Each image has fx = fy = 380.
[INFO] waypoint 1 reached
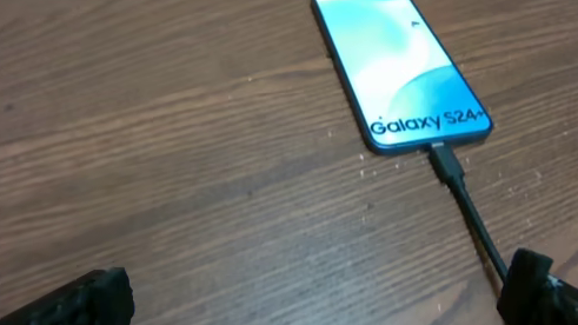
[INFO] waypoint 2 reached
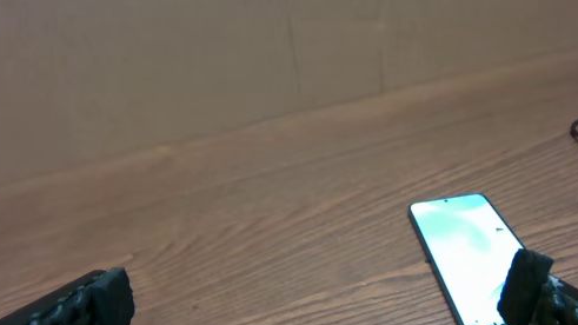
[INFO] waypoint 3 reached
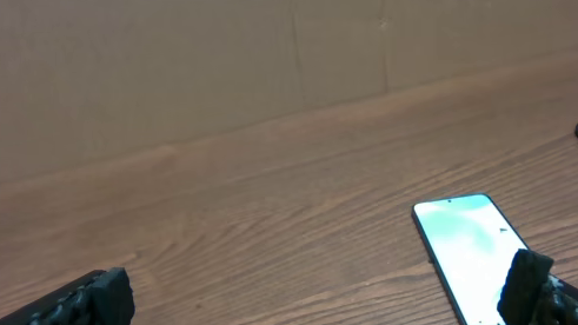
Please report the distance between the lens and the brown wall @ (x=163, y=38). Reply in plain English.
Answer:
It's 53.3 centimetres away.
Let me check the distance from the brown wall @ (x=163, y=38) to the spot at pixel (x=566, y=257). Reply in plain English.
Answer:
Close to 52.5 centimetres.
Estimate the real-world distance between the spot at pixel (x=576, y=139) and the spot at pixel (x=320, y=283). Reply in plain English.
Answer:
I get 35.4 centimetres.
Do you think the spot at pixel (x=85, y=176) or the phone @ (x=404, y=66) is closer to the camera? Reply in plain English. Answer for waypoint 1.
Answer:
That's the spot at pixel (x=85, y=176).
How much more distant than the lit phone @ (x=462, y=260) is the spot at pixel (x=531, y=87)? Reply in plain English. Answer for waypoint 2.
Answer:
Around 26.8 centimetres deeper.
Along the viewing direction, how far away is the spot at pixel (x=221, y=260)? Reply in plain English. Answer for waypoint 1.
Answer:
That's 17.3 centimetres.
